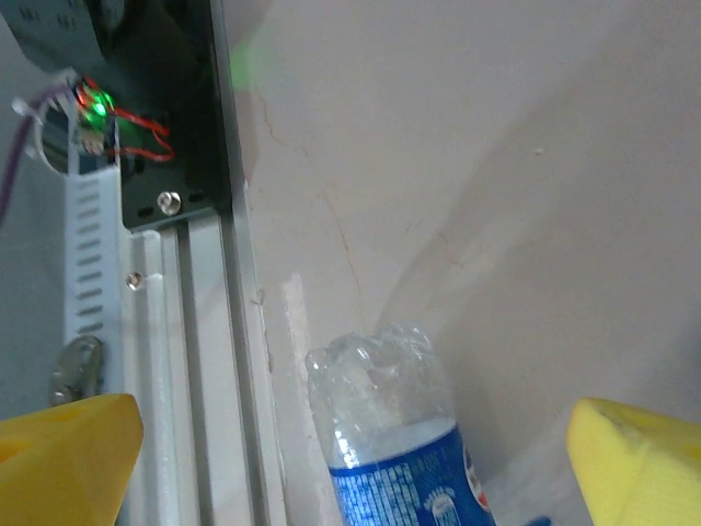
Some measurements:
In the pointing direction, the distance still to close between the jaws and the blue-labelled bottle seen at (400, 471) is 3.2 cm.
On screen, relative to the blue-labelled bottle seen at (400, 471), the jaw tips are higher.
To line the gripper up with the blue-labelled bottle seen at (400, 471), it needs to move 1.6 cm right.
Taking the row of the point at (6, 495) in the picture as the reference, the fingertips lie above it.
